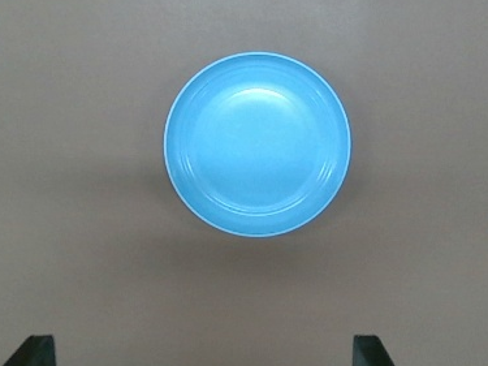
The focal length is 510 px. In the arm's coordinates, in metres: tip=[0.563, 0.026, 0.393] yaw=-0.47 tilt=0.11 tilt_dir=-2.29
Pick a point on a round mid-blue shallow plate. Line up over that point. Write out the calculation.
Round mid-blue shallow plate: pixel (257, 136)
Going straight down, the gripper lands at: (236, 144)
Error right in the image ≈ 0.022 m
Error up in the image ≈ 0.008 m
Image right, in the arm's axes = (cos(yaw), sin(yaw)) = (cos(-0.47), sin(-0.47)) = (0.892, -0.453)
Image up, in the arm's axes = (-sin(yaw), cos(yaw)) = (0.453, 0.892)
Move = error right * image right + error up * image up = 0.022 * (0.892, -0.453) + 0.008 * (0.453, 0.892) = (0.023, -0.003) m
Goal = tip + move = (0.563, 0.026) + (0.023, -0.003) = (0.586, 0.023) m
Distance to move = sqrt(0.023^2 + (-0.003)^2) = 0.023 m
Lined up already (within 0.02 m)? 0.023 >= 0.02, so no
